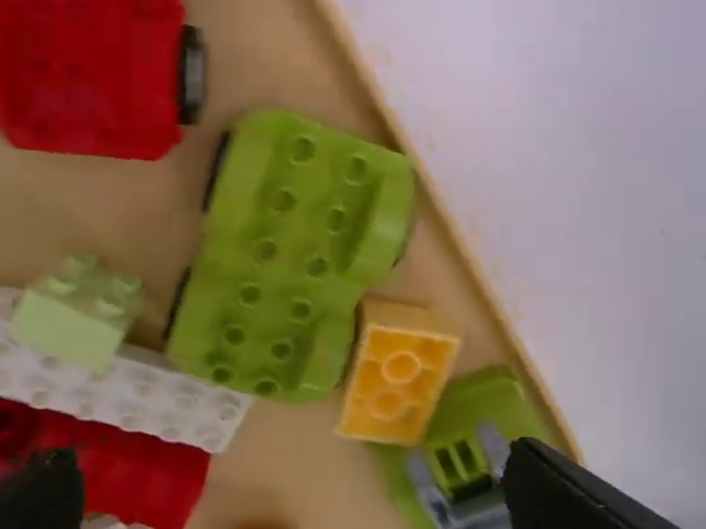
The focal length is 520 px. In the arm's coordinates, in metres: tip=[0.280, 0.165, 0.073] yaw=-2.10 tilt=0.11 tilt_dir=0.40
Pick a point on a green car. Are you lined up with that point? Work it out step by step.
Green car: at (281, 263)
Going straight down, the gripper lands at: (313, 298)
Error right in the image ≈ -0.011 m
Error up in the image ≈ 0.012 m
Image right, in the arm's axes = (cos(yaw), sin(yaw)) = (cos(-2.10), sin(-2.10)) = (-0.505, -0.863)
Image up, in the arm's axes = (-sin(yaw), cos(yaw)) = (0.863, -0.505)
Move = error right × image right + error up × image up = -0.011 × (-0.505, -0.863) + 0.012 × (0.863, -0.505) = (0.016, 0.003) m
New position = tip + move = (0.280, 0.165) + (0.016, 0.003) = (0.296, 0.168) m
Distance to move = √(0.016² + 0.003²) = 0.016 m
Lined up (within 0.02 m)? 0.016 < 0.02, so yes
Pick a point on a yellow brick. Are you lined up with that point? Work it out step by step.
Yellow brick: at (397, 373)
Going straight down, the gripper lands at: (313, 298)
Error right in the image ≈ 0.029 m
Error up in the image ≈ -0.029 m
Image right, in the arm's axes = (cos(yaw), sin(yaw)) = (cos(-2.10), sin(-2.10)) = (-0.505, -0.863)
Image up, in the arm's axes = (-sin(yaw), cos(yaw)) = (0.863, -0.505)
Move = error right × image right + error up × image up = 0.029 × (-0.505, -0.863) + (-0.029) × (0.863, -0.505) = (-0.040, -0.010) m
New position = tip + move = (0.280, 0.165) + (-0.040, -0.010) = (0.240, 0.155) m
Distance to move = √((-0.040)² + (-0.010)²) = 0.041 m
Lined up (within 0.02 m)? 0.041 ≥ 0.02, so no
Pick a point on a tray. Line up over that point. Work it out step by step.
Tray: at (321, 487)
Going straight down, the gripper lands at: (313, 298)
Error right in the image ≈ 0.003 m
Error up in the image ≈ -0.106 m
Image right, in the arm's axes = (cos(yaw), sin(yaw)) = (cos(-2.10), sin(-2.10)) = (-0.505, -0.863)
Image up, in the arm's axes = (-sin(yaw), cos(yaw)) = (0.863, -0.505)
Move = error right × image right + error up × image up = 0.003 × (-0.505, -0.863) + (-0.106) × (0.863, -0.505) = (-0.093, 0.051) m
New position = tip + move = (0.280, 0.165) + (-0.093, 0.051) = (0.187, 0.216) m
Distance to move = √((-0.093)² + 0.051²) = 0.106 m
Already lined up (within 0.02 m)? 0.106 ≥ 0.02, so no
